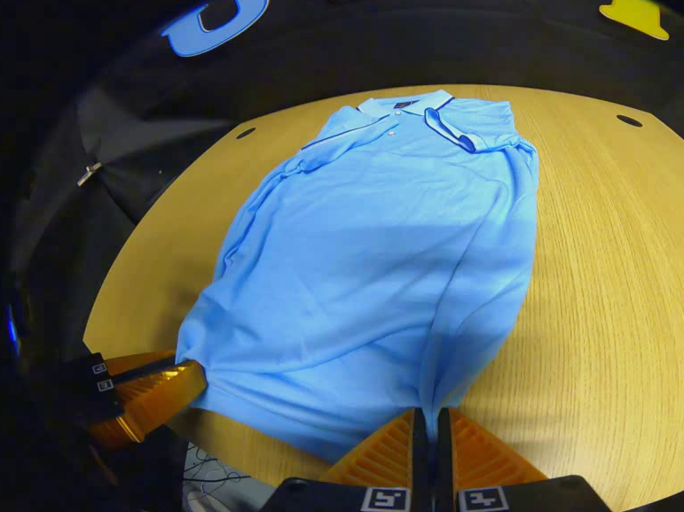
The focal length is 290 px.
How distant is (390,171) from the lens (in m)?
0.294

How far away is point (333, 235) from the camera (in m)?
0.254

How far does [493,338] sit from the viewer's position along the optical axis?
5.59 inches

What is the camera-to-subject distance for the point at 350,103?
0.545 meters

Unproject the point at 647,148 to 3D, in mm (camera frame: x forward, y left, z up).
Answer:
(203, -415, 215)

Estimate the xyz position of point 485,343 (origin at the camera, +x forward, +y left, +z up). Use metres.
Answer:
(0.142, -0.082, -0.058)

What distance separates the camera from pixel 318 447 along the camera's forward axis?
0.449 feet

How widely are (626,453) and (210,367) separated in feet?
0.981

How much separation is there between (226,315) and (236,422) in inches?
3.87

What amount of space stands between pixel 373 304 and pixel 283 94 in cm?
72.2

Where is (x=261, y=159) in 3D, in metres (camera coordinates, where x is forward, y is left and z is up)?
(0.457, 0.150, 0.187)

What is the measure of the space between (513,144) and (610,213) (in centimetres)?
13.9

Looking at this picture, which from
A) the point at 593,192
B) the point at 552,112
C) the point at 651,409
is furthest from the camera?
the point at 552,112

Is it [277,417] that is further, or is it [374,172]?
[374,172]

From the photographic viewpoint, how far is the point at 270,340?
0.641 feet

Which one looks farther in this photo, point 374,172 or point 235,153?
point 235,153

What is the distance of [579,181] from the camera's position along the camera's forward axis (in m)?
0.203

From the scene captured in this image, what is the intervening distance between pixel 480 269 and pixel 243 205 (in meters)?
0.278

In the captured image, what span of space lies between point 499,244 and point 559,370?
110mm

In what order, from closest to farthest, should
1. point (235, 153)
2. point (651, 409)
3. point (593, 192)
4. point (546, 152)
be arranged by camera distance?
point (651, 409), point (593, 192), point (546, 152), point (235, 153)

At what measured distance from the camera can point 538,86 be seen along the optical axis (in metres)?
0.406

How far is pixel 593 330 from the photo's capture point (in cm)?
11.9

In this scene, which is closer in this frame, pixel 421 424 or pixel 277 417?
pixel 421 424
